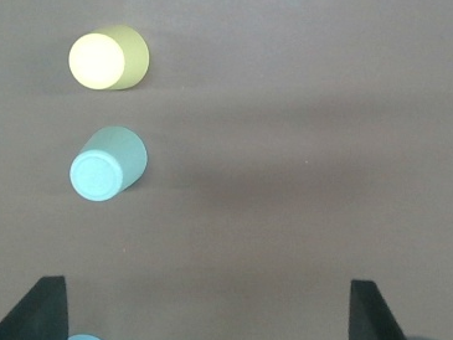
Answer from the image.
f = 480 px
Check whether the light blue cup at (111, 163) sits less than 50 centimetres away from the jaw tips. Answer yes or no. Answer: yes
